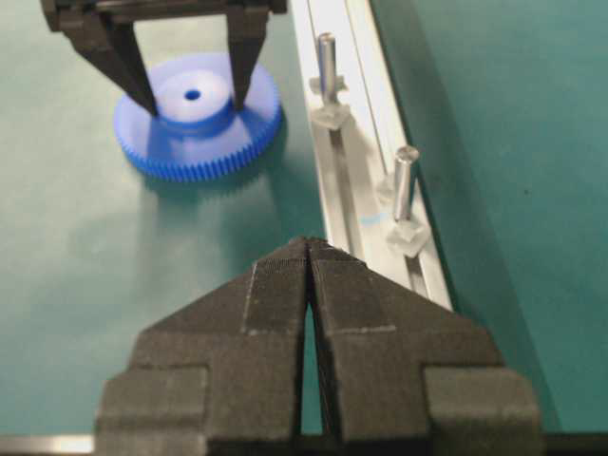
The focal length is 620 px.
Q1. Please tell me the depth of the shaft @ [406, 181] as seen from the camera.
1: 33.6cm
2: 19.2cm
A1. 1: 33.6cm

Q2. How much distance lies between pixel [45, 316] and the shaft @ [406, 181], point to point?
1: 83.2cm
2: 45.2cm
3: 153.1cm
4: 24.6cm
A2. 4: 24.6cm

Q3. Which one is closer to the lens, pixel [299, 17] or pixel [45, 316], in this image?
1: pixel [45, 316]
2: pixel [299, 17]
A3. 1: pixel [45, 316]

